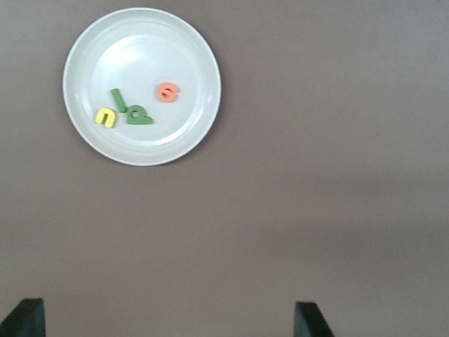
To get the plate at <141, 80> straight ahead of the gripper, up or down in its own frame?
up
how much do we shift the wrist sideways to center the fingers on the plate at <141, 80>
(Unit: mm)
left 64 mm
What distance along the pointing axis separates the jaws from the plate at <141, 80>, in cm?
40.8 cm
